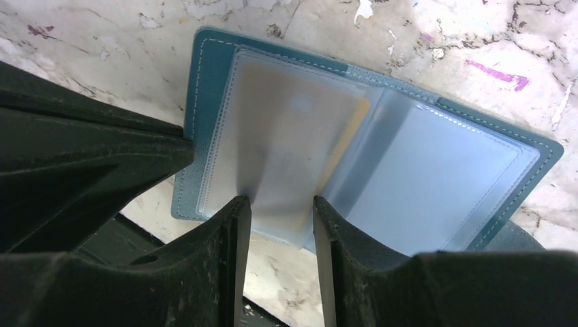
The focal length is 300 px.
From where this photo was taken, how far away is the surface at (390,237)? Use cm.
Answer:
15.5 centimeters
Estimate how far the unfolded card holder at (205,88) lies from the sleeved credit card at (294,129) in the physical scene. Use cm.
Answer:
4.1 centimeters
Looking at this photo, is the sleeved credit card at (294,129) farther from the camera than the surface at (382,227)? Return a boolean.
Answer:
false
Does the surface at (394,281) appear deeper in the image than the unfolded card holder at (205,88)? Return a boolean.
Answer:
false
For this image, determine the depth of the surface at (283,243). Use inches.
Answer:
6.9 inches
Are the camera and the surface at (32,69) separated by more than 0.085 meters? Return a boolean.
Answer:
true
